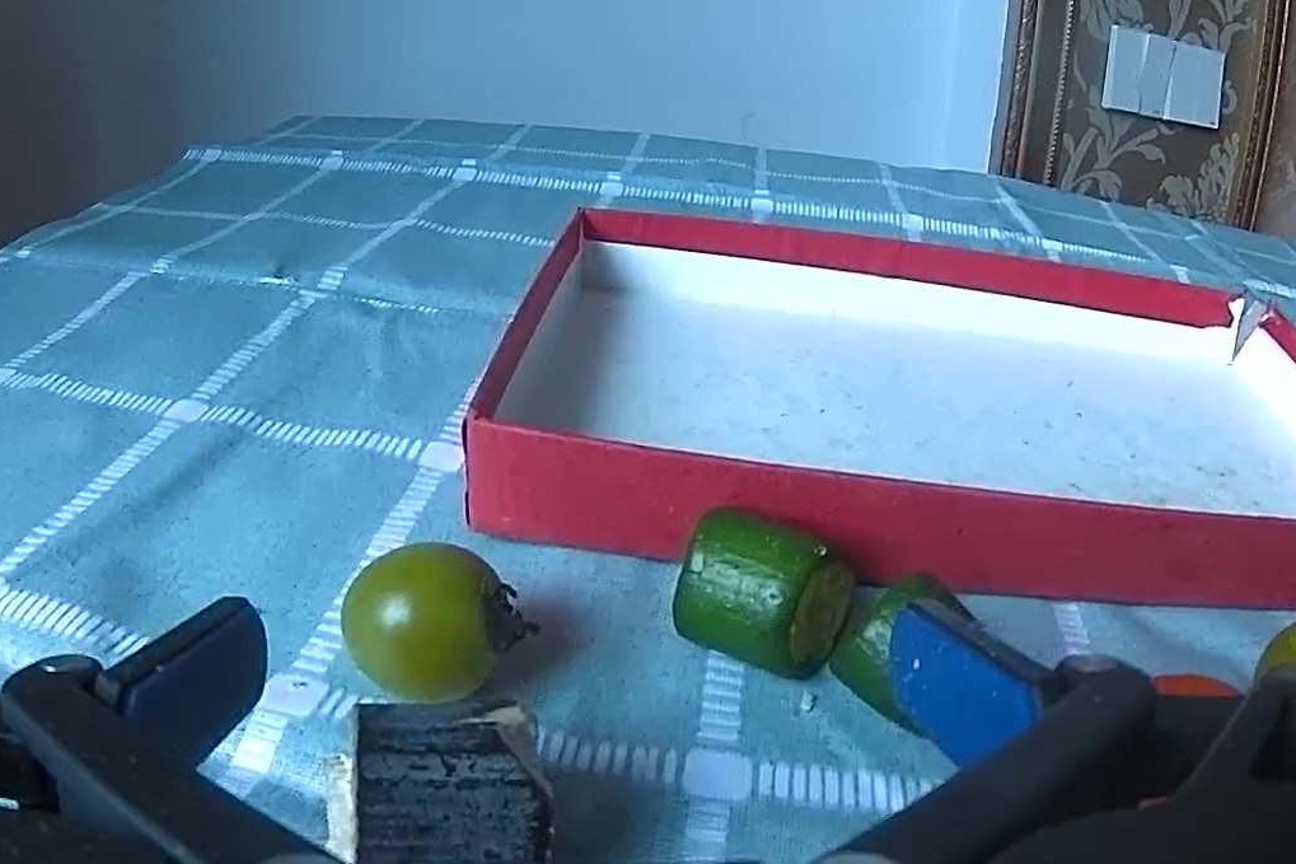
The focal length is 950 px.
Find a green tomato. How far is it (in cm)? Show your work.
Position in the image: (424, 619)
Opposite edges: (370, 563), (489, 682)
Size in pixels = √((489 - 370)² + (682 - 563)²) = 168 px
Real size ≈ 3.4 cm
Distance from the camera = focal length × real size / size in pixels = 950 × 3.4 / 168 = 19.2 cm
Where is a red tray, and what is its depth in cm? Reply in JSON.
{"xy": [964, 519], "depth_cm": 21.1}
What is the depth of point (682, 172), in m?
0.610
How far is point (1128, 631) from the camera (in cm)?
21.2
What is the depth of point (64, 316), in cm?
35.3
